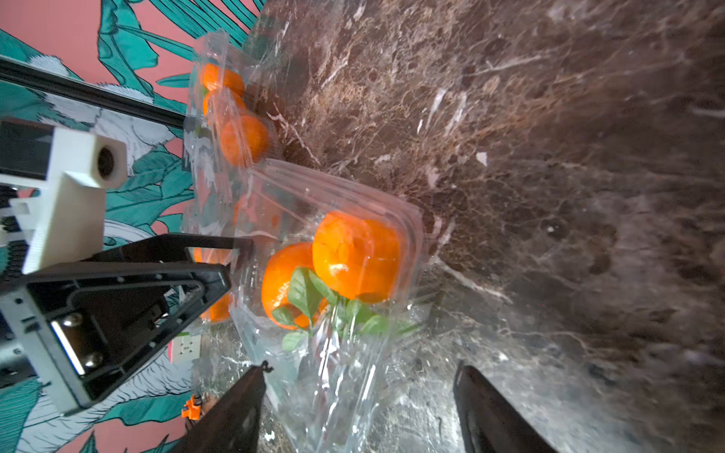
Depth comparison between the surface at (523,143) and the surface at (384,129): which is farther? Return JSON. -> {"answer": "surface at (384,129)"}
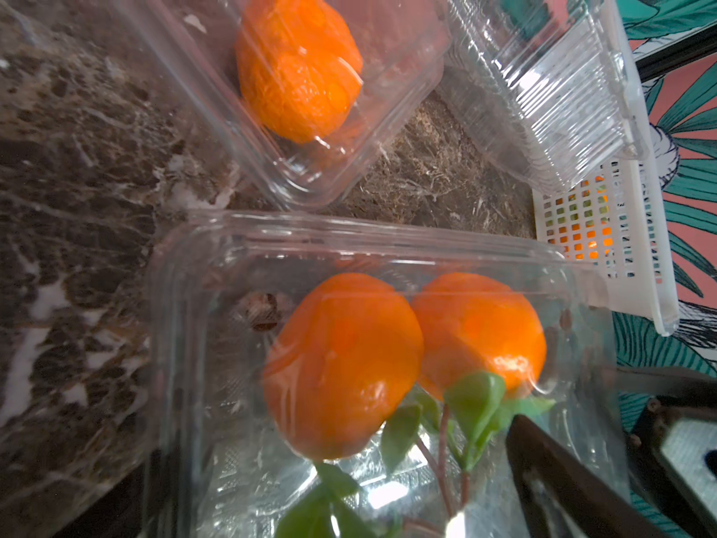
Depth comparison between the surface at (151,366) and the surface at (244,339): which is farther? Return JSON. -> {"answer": "surface at (244,339)"}
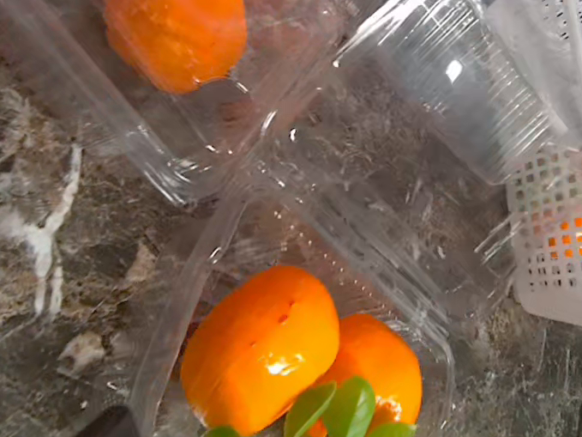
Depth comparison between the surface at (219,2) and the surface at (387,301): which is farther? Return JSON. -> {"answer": "surface at (387,301)"}
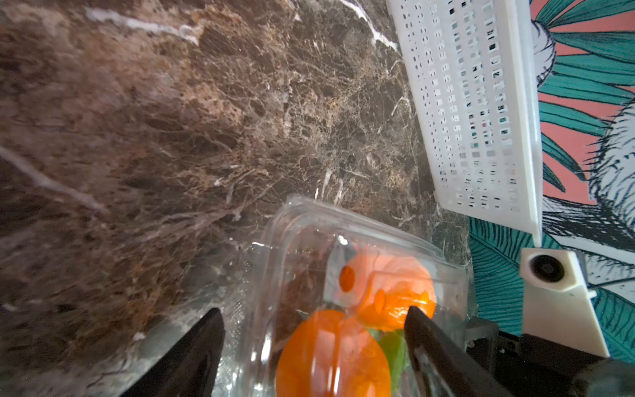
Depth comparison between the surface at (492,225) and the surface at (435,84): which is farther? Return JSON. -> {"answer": "surface at (492,225)"}
